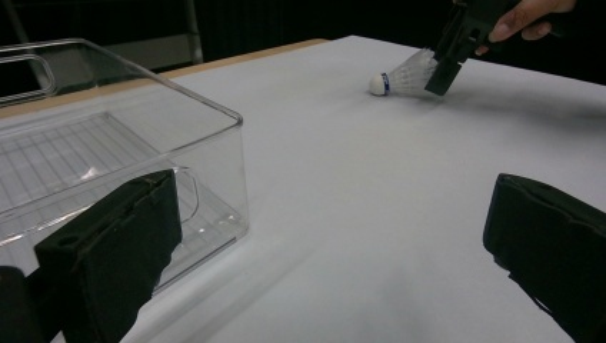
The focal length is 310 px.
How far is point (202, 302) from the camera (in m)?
0.160
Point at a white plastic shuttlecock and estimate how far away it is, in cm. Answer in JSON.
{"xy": [405, 82], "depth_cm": 39.7}
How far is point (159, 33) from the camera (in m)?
1.657
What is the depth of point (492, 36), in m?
0.308
